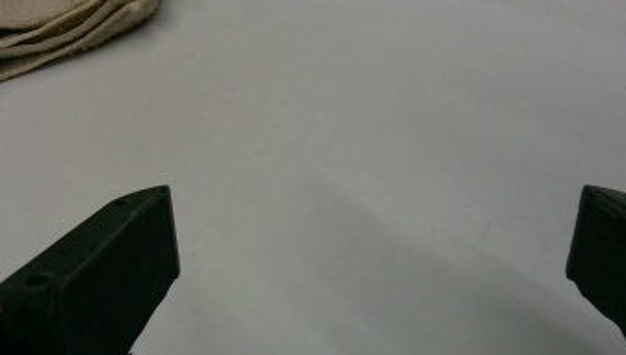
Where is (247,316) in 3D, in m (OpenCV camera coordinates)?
(-0.022, 0.047, 0.138)

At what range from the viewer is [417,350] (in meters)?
0.118

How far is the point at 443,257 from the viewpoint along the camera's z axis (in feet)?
0.427

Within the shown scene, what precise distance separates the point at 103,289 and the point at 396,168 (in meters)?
0.111

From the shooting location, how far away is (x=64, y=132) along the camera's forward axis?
22.4 cm

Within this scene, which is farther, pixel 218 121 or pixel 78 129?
pixel 78 129

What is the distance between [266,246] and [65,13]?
202mm

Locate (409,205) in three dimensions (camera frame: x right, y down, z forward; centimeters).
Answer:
(3.5, 1.0, 14.4)

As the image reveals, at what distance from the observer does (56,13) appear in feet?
0.805

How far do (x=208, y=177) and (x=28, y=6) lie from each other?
19.0cm

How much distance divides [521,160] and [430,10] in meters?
0.098

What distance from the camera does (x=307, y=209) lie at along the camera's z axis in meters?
0.155

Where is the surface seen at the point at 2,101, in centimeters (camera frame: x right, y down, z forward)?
(-19.3, -4.8, 26.0)

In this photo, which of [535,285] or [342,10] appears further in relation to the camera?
[342,10]

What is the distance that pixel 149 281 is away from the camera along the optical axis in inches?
3.21

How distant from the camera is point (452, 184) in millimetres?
143

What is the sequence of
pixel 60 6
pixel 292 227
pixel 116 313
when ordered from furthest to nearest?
pixel 60 6 → pixel 292 227 → pixel 116 313

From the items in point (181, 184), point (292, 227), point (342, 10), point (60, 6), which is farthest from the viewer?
point (60, 6)

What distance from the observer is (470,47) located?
0.177m

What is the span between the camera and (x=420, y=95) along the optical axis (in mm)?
170

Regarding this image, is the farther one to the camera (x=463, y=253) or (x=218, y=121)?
(x=218, y=121)

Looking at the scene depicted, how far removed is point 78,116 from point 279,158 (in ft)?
0.429
